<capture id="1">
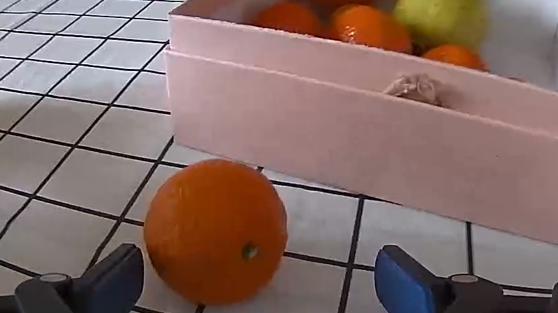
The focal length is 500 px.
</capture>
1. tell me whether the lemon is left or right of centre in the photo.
right
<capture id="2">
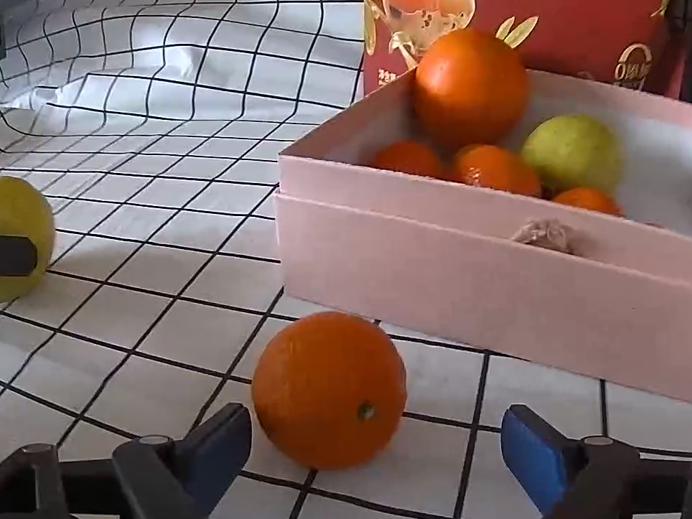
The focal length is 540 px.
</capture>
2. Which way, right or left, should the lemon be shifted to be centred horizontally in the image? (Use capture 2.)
left
